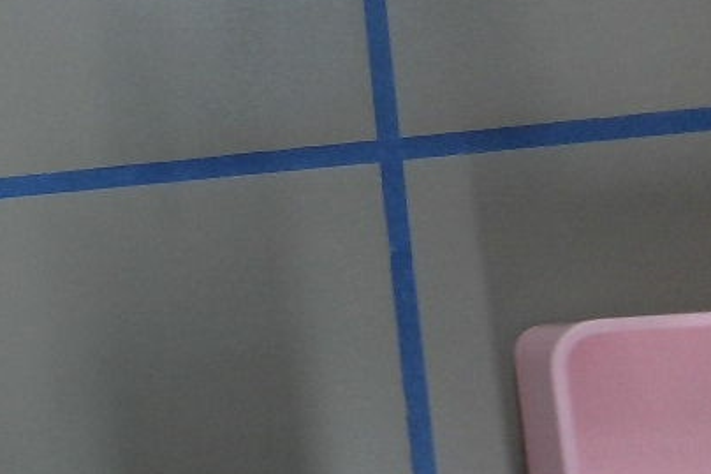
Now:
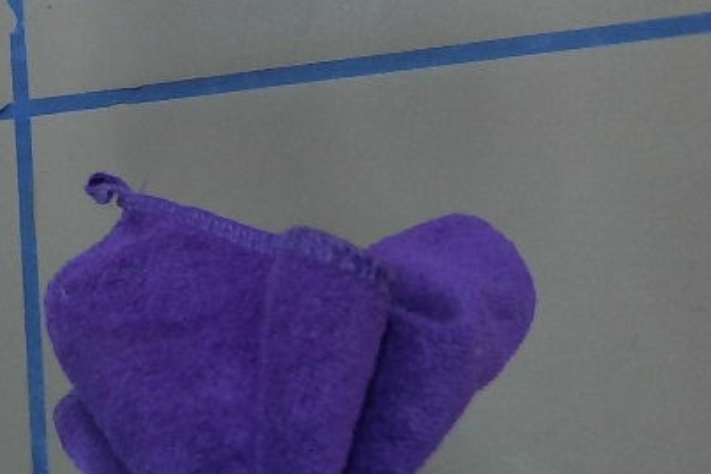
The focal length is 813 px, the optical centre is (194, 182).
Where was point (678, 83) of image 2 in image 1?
[262, 221]
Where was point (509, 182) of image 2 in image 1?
[89, 325]
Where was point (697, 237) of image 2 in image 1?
[276, 393]
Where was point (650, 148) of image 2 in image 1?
[232, 293]
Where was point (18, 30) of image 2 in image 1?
out of view
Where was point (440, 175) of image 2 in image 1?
[20, 315]
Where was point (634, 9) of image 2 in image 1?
[221, 139]
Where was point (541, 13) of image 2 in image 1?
[128, 139]
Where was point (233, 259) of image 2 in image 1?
moved
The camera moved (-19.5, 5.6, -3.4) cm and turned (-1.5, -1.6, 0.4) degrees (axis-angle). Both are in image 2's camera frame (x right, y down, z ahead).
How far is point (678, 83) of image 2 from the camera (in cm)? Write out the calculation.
Match in image 1: (262, 221)
Lens distortion: small
Without the rotation = (262, 221) rotated by (1.5, 1.6, -0.4) degrees = (285, 199)
Parallax in x = 285 - 678 = -393 px
Pixels from centre = 285 - 194 = 91 px
Depth = (focal length * move right - pixels from centre * move ahead) / parallax = (813 * (-19.5) - 91 * (-3.4)) / (-393) = (-15853.5 - (-309.4)) / (-393) = -15544.1 / (-393) = 39.6 cm
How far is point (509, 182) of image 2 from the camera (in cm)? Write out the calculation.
Match in image 1: (89, 325)
Lens distortion: small
Without the rotation = (89, 325) rotated by (1.5, 1.6, -0.4) degrees = (113, 303)
Parallax in x = 113 - 509 = -396 px
Pixels from centre = 113 - 194 = -81 px
Depth = (focal length * move right - pixels from centre * move ahead) / parallax = (813 * (-19.5) - (-81) * (-3.4)) / (-396) = (-15853.5 - 275.4) / (-396) = -16128.9 / (-396) = 40.7 cm
